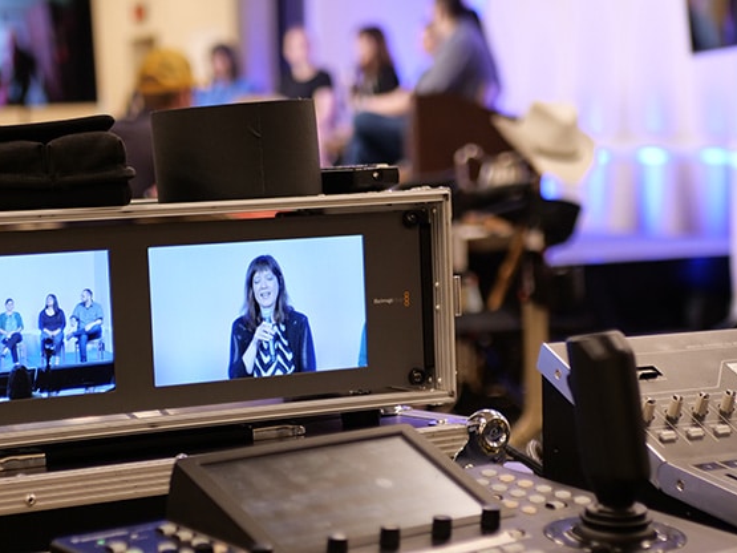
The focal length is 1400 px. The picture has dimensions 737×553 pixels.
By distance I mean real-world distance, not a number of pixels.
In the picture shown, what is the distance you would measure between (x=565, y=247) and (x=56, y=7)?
2.67m

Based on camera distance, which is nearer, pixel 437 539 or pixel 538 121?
pixel 437 539

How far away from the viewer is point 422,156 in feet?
20.0

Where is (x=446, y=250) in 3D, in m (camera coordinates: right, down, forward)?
(0.09, -0.03, 1.53)

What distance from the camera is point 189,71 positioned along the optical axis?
15.0 ft

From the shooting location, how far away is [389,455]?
130cm

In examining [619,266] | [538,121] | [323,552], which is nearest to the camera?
[323,552]

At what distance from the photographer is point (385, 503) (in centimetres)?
123

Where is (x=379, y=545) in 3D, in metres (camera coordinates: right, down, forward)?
(0.01, 0.22, 1.17)

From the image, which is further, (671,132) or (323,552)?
(671,132)

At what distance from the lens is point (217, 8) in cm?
1152

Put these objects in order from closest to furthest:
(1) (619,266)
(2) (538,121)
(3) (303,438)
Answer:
(3) (303,438) < (2) (538,121) < (1) (619,266)

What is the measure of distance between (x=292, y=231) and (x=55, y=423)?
308 millimetres

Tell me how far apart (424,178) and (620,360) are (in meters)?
4.48

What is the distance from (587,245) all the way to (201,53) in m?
5.29

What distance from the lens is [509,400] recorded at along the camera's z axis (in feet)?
14.4

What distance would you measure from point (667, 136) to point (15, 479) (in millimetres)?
6134

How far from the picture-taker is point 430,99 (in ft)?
19.9

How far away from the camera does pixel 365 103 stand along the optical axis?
25.3 feet

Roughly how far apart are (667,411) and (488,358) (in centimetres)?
346

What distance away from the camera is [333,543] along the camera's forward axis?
1140 mm

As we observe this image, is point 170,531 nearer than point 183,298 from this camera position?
Yes

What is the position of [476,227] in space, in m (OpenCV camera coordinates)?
(0.40, -0.18, 5.22)
